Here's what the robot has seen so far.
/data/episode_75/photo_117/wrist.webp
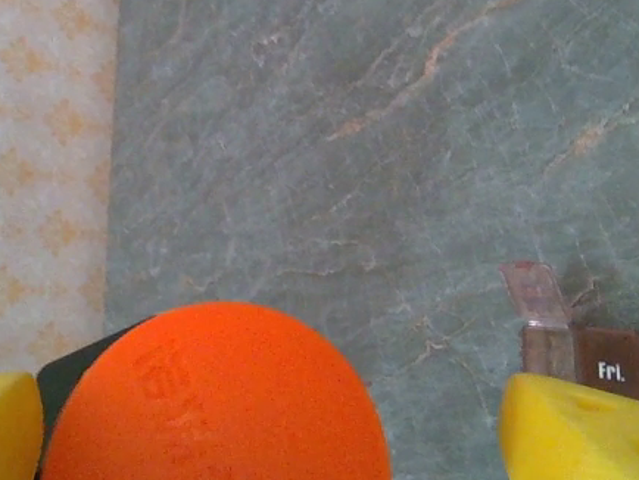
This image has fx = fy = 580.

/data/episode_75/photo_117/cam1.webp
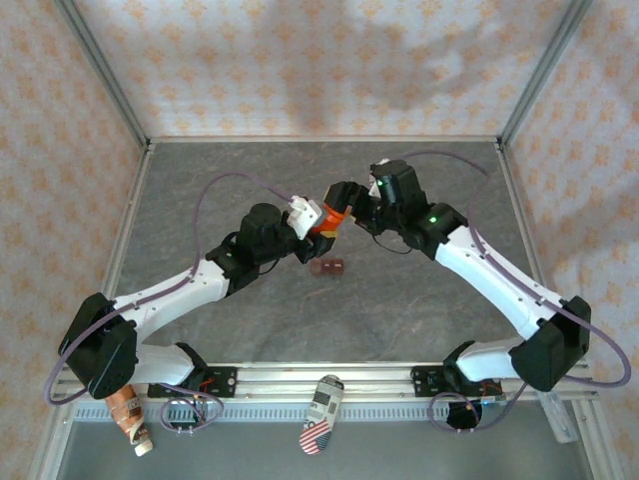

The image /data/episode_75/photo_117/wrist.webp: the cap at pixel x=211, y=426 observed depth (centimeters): 8.4
